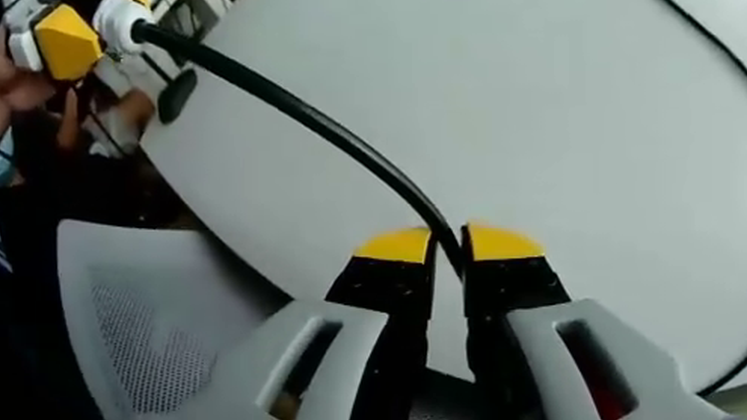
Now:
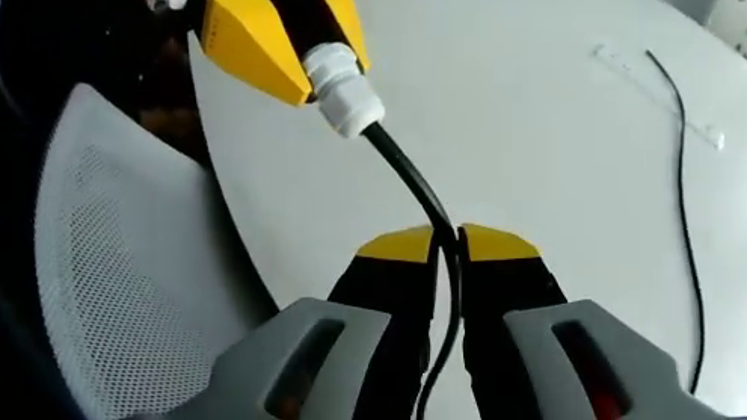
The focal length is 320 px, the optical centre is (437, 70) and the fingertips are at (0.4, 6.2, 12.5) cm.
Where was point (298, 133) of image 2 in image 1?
[246, 140]
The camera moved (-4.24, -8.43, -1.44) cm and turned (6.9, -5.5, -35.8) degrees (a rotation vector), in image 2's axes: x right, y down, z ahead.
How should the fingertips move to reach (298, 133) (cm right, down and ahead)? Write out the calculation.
Same point in image 1: (246, 140)
Lens distortion: too large to triangulate
Estimated depth ≈ 32.5 cm
Right of the camera ≈ -15.4 cm
Down from the camera ≈ 7.0 cm
From the fingertips = (right, down, depth) − fingertips = (-15.4, 7.0, 32.5) − (0.4, 6.2, 12.5) = (-15.8, 0.8, 20.0) cm
Between the fingers? no
